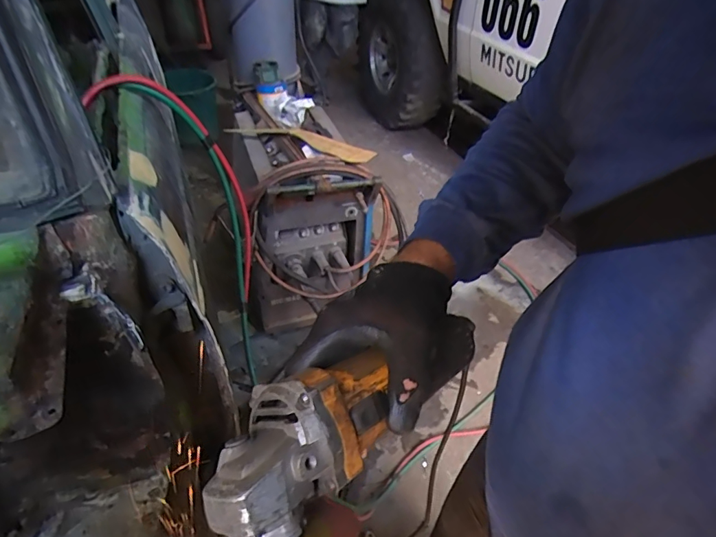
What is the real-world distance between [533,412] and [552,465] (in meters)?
0.034

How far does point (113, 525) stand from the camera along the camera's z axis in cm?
36.8

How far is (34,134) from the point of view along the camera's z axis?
430mm

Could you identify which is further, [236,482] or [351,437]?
[351,437]

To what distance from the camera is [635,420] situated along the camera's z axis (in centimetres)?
25.4

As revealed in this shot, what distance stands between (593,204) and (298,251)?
1292 mm

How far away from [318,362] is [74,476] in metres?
0.255

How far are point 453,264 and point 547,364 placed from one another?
11.4 cm

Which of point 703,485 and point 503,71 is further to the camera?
point 503,71

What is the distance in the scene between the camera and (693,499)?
0.230m

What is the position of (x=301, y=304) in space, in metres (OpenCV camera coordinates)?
(-0.205, 0.130, 1.642)

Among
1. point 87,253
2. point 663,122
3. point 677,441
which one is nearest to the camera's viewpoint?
point 663,122

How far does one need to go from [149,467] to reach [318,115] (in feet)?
4.559

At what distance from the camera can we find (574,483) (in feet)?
0.933

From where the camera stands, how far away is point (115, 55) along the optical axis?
991mm

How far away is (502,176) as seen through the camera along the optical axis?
399mm

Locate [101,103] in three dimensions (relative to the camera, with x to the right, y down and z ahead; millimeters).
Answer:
(-411, -265, 727)

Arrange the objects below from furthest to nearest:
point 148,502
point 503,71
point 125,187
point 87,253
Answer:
point 503,71 > point 125,187 > point 87,253 > point 148,502

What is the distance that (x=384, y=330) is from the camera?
1.062 feet

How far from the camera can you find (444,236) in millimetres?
378

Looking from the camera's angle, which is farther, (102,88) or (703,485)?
(102,88)

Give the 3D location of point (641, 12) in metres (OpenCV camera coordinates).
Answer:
(0.146, -0.133, 0.235)

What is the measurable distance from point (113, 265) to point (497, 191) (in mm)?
374
